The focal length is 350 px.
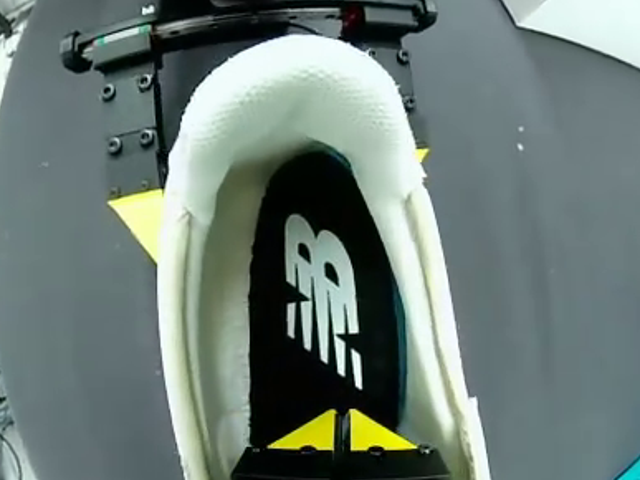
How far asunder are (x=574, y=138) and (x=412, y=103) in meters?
0.177

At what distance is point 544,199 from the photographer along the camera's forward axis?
193 millimetres

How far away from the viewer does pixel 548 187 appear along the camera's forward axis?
7.67 inches

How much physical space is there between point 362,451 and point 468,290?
12.1 centimetres

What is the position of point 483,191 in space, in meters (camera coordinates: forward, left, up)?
(0.186, -0.093, 0.031)

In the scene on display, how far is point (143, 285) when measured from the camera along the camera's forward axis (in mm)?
155

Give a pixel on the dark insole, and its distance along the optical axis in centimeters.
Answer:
(323, 303), 11.2 centimeters

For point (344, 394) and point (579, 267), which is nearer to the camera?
point (344, 394)

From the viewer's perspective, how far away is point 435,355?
0.078 metres

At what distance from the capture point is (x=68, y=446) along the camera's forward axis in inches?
5.26

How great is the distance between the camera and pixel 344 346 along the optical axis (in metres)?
0.110

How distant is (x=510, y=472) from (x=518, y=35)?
327mm

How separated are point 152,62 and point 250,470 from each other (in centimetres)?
13.2

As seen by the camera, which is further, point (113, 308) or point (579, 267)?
point (579, 267)

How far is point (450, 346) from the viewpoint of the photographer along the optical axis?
76 mm

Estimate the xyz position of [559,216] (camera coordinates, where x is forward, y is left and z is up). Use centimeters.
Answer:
(19.3, -15.7, 2.1)

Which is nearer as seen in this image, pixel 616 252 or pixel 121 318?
pixel 121 318

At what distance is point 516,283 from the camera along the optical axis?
0.589ft
